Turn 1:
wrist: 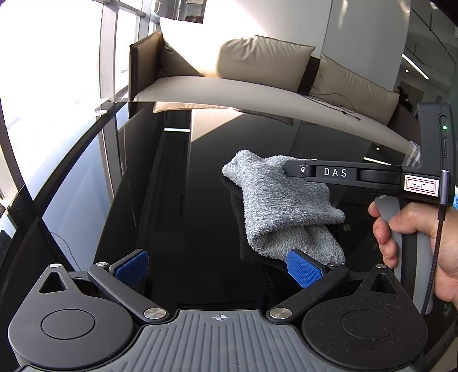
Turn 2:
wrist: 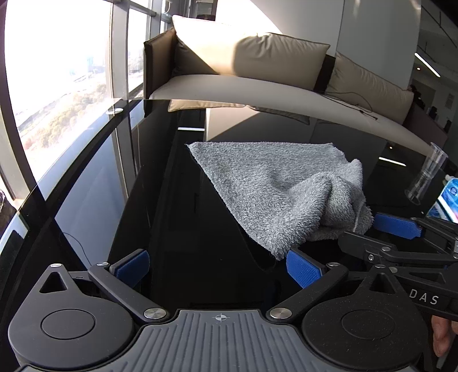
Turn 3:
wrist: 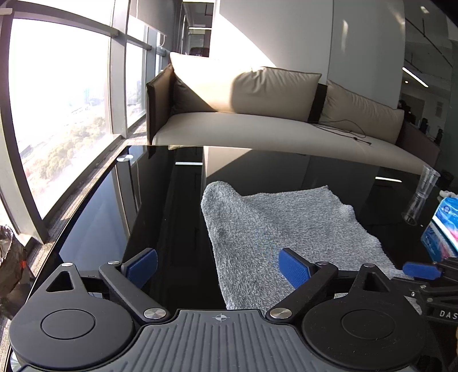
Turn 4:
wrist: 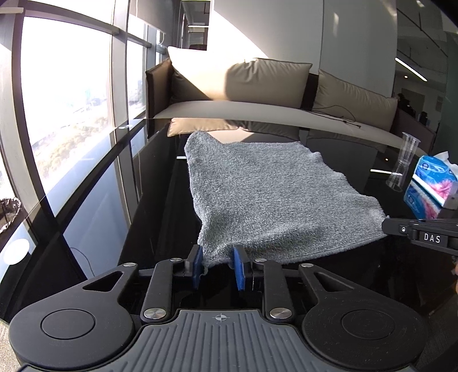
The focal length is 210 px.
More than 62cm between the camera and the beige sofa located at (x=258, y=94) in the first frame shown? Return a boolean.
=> True
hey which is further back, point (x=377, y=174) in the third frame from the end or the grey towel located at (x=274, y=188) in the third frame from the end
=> Point (x=377, y=174) in the third frame from the end.
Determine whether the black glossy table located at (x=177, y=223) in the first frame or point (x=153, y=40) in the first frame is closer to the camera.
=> The black glossy table located at (x=177, y=223) in the first frame.
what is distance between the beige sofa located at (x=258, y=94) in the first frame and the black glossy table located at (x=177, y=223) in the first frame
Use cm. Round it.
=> ~83cm.
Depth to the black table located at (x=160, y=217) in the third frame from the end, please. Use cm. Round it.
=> ~20cm.
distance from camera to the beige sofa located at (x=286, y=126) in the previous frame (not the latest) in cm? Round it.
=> ~97cm.
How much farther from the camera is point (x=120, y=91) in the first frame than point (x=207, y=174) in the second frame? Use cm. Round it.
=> 165cm.
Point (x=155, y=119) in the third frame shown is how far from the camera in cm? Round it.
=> ~75cm.
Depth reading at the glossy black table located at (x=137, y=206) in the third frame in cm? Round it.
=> ~31cm.
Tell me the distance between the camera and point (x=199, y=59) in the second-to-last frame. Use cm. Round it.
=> ~104cm.
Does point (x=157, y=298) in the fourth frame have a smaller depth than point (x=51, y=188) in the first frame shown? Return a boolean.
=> True
